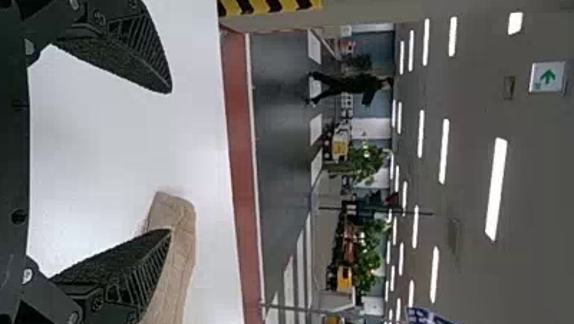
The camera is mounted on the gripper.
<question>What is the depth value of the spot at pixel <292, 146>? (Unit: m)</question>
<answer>About 4.895m</answer>
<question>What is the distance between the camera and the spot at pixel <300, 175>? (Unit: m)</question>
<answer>About 5.619m</answer>
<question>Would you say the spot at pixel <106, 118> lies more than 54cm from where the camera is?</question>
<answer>No</answer>
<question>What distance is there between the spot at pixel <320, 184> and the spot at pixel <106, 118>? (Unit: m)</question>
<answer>About 7.484m</answer>
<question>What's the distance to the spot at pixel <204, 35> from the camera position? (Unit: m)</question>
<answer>About 0.487m</answer>
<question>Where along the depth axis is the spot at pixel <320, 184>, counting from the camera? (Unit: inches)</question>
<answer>About 303.6in</answer>
